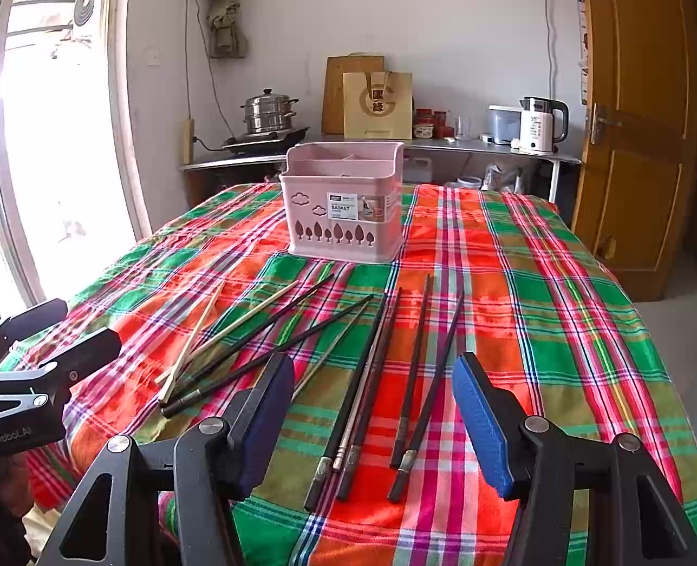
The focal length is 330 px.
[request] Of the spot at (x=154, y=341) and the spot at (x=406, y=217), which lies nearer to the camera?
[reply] spot at (x=154, y=341)
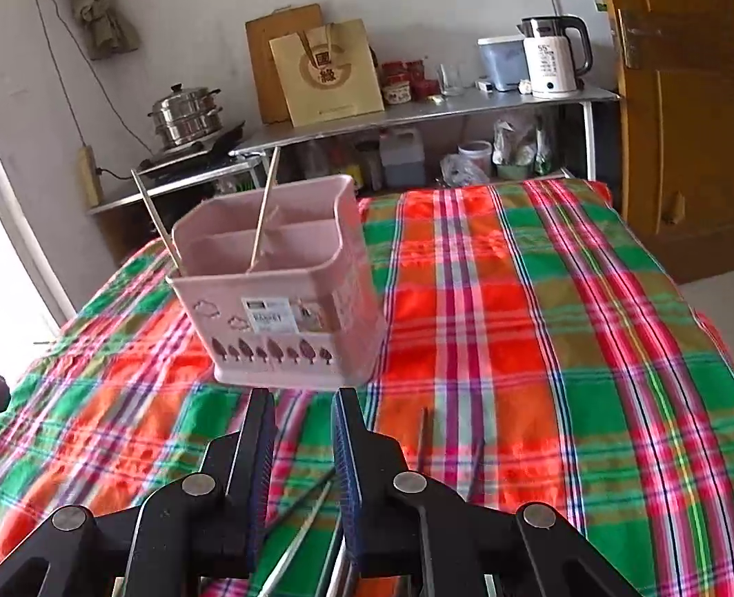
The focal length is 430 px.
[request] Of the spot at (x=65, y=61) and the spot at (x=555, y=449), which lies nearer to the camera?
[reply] spot at (x=555, y=449)
